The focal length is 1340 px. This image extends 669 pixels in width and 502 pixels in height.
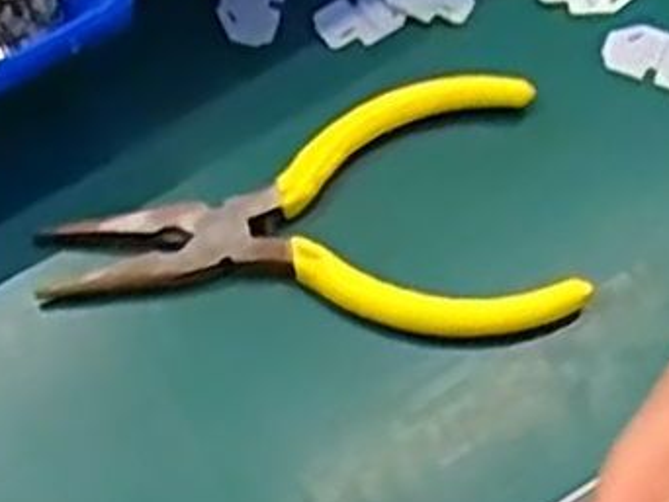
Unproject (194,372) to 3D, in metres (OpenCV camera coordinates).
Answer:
(-0.032, 0.028, 0.307)

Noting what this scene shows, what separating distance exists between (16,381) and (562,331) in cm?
12.7

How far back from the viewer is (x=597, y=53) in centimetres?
34.8

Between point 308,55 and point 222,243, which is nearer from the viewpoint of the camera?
point 222,243

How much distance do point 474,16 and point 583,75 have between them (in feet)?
0.106

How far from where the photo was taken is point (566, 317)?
12.26 inches

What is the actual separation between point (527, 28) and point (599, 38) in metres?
0.019

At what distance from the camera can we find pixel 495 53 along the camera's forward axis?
349mm

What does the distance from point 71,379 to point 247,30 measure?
4.06 inches

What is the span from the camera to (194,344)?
12.11 inches

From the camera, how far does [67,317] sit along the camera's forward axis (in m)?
0.309

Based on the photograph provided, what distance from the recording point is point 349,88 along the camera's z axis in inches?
13.58

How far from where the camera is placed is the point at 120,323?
1.012 ft

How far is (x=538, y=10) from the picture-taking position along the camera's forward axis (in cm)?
35.4

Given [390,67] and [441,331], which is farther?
[390,67]

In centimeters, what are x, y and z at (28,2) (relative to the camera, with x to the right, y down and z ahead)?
(-7.3, -5.9, 32.0)

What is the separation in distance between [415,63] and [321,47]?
0.024m

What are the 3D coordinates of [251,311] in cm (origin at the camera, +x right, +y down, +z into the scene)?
(-1.9, 1.4, 30.8)

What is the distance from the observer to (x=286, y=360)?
30.7 cm

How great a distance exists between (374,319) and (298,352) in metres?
0.019

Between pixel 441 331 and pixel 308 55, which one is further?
pixel 308 55
